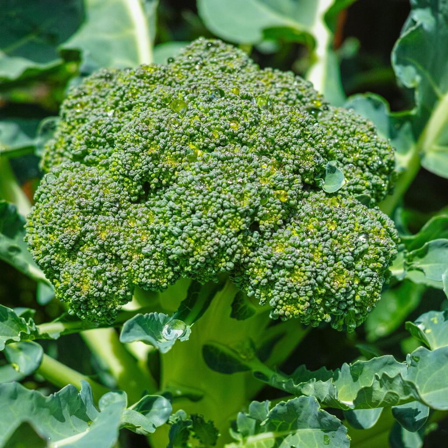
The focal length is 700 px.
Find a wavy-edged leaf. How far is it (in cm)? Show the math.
Position in the image: (154, 330)
Opposite edges: (122, 328), (190, 333)
Apparent size = sqrt((190 - 122)**2 + (333 - 328)**2) = 68 px
True size ~ 2.6 cm
Distance = focal length * true size / apparent size = 700 * 2.6 / 68 = 26.8 cm
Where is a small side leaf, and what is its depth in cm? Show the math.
Position in the image: (147, 414)
Opposite edges: (120, 426), (170, 403)
Apparent size = sqrt((170 - 120)**2 + (426 - 403)**2) = 55 px
True size ~ 2.2 cm
Distance = focal length * true size / apparent size = 700 * 2.2 / 55 = 28.0 cm
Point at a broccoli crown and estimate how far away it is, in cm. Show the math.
Position in the image: (212, 189)
Opposite edges: (43, 167), (390, 221)
Apparent size = sqrt((390 - 43)**2 + (221 - 167)**2) = 351 px
True size ~ 14.4 cm
Distance = focal length * true size / apparent size = 700 * 14.4 / 351 = 28.7 cm
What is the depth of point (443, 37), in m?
0.364
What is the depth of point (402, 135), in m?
0.370
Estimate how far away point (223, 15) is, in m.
0.417
